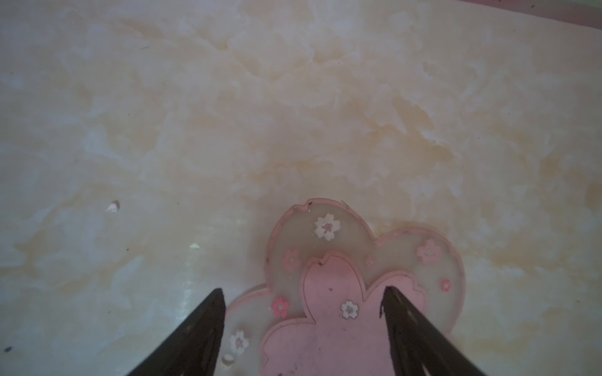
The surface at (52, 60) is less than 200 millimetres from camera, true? Yes.
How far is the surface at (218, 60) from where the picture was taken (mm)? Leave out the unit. 122
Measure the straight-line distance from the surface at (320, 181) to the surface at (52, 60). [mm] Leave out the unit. 159
